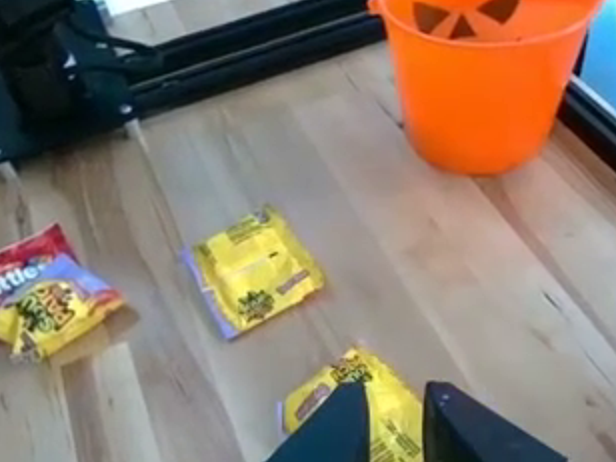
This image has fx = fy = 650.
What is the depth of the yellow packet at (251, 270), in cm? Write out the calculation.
Actual size ≈ 7.2 cm
Endpoints: (206, 296), (301, 244)
Size in the image = √((301 - 206)² + (296 - 244)²) = 108 px
Distance = focal length · actual size / size in the image = 650 · 7.2 / 108 = 43.3 cm
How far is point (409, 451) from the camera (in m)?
0.34
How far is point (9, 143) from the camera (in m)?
0.51
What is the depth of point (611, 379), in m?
0.37
